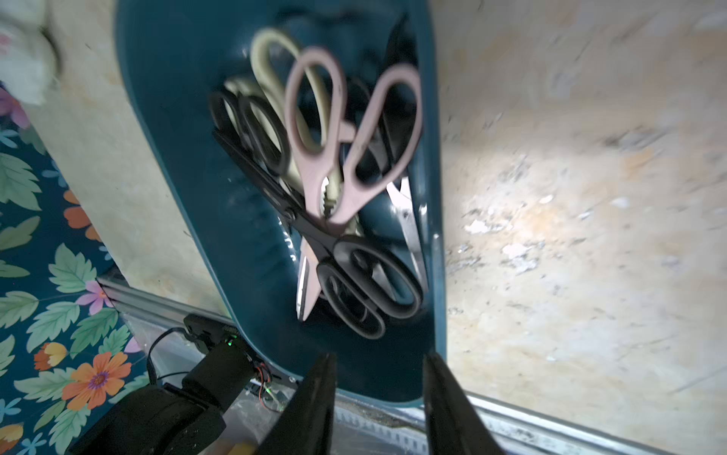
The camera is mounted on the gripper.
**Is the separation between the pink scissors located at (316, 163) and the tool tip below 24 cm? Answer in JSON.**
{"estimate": true}

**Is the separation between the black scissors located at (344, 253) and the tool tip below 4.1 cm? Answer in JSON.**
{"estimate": false}

